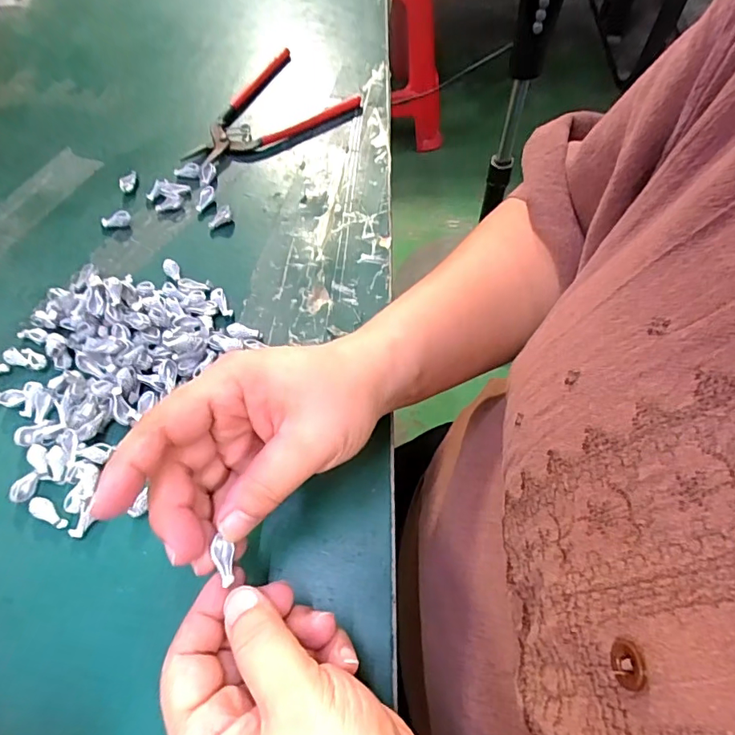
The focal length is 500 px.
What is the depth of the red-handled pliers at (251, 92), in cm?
42.6
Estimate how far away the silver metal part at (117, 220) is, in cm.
37.0
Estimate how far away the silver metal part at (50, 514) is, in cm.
26.5
